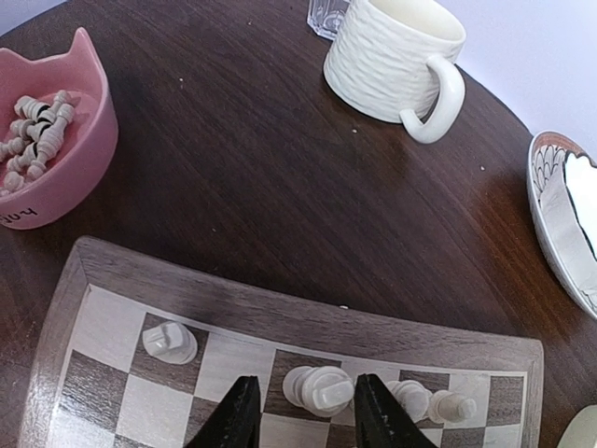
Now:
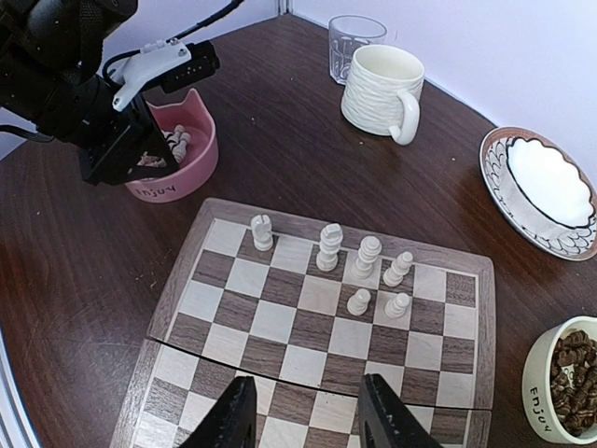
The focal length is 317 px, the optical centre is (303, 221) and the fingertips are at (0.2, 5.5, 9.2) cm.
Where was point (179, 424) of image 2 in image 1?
out of view
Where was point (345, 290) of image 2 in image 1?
[337, 437]
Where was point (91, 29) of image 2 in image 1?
out of view
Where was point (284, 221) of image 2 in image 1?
[218, 298]
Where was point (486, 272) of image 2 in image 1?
[536, 364]
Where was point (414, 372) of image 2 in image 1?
out of view
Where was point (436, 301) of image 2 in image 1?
[474, 427]
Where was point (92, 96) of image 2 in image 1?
out of view
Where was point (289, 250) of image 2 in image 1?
[230, 363]
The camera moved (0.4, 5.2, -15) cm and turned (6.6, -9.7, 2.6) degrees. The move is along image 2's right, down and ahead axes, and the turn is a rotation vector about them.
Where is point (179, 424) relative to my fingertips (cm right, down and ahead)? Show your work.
Same point in image 1: out of view, so can't triangulate
Depth ~ 18.9 cm
Right of the camera ~ -9.1 cm
Down from the camera ~ 15.0 cm
From the fingertips = (right, down, depth) - fingertips = (-9.1, 15.0, 18.9) - (0.2, 5.5, 9.2) = (-9.3, 9.5, 9.7) cm
Between the fingers? no
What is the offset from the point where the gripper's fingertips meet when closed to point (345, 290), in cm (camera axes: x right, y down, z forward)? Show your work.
Same point in image 1: (337, 437)
Lens distortion: too large to triangulate
Depth ~ 25.2 cm
Right of the camera = (x - centre x) * depth / focal length = (345 - 303) * 25.2 / 317 = 3.3 cm
Down from the camera = (y - centre y) * depth / focal length = (290 - 221) * 25.2 / 317 = 5.5 cm
From the fingertips = (right, down, depth) - fingertips = (3.3, 5.5, 25.2) - (0.2, 5.5, 9.2) = (3.1, 0.0, 16.0) cm
Between the fingers? no
